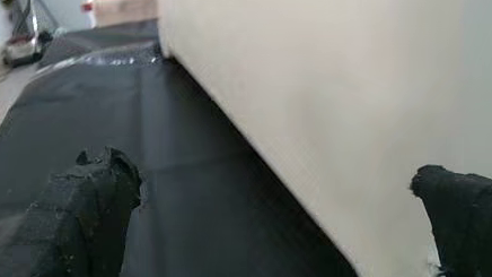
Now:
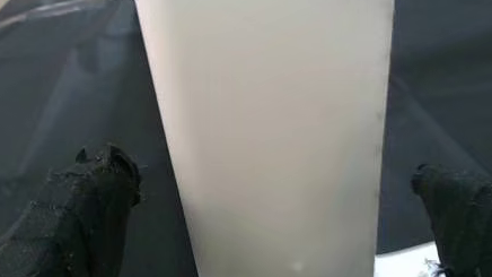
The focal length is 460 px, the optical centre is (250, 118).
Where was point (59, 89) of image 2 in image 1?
[148, 109]
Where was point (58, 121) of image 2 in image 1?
[162, 129]
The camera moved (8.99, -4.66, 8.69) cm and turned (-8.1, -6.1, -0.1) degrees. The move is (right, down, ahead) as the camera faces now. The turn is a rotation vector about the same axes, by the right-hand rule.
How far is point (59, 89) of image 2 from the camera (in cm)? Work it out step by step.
Same point in image 1: (148, 109)
Lens distortion: small
Corrected for the turn = (148, 109) rotated by (8.1, 6.1, 0.1) degrees = (198, 44)
Shift in x = 198 - 59 = 139 px
Pixels from centre = 198 - 250 = -52 px
Depth = (focal length × move right - pixels from centre × move ahead) / shift = (460 × 8.99 - (-52) × 8.69) / 139 = (4135.4 - (-451.88)) / 139 = 4587.28 / 139 = 33.0 cm
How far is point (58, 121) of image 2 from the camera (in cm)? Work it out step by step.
Same point in image 1: (162, 129)
Lens distortion: small
Corrected for the turn = (162, 129) rotated by (8.1, 6.1, 0.1) degrees = (212, 64)
Shift in x = 212 - 58 = 154 px
Pixels from centre = 212 - 250 = -38 px
Depth = (focal length × move right - pixels from centre × move ahead) / shift = (460 × 8.99 - (-38) × 8.69) / 154 = (4135.4 - (-330.22)) / 154 = 4465.62 / 154 = 29.0 cm
